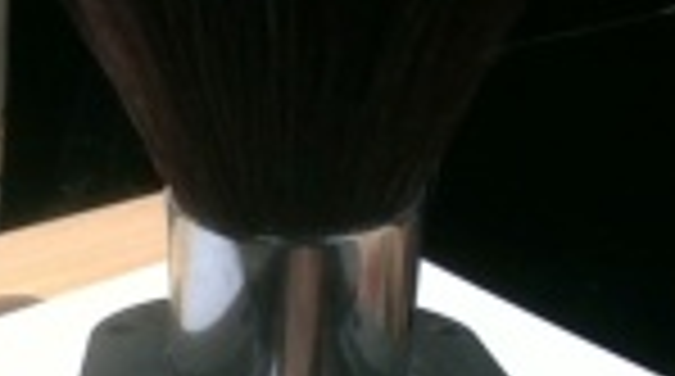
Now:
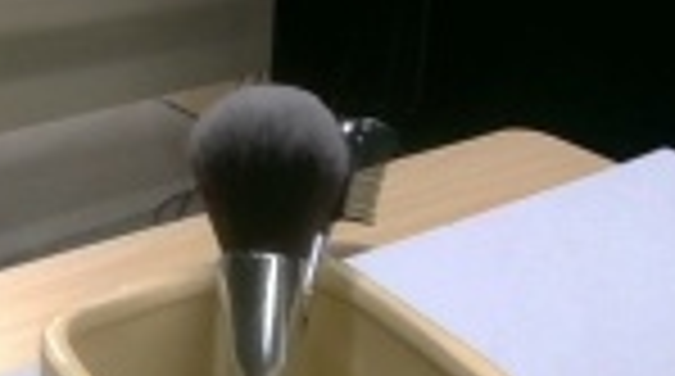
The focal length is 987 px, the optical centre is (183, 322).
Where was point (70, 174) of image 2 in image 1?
out of view
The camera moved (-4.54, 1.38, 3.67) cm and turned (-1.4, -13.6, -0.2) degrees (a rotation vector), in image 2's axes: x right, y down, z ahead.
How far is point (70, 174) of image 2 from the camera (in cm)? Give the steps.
Same point in image 1: out of view, so can't triangulate
Depth by eye: about 194.7 cm
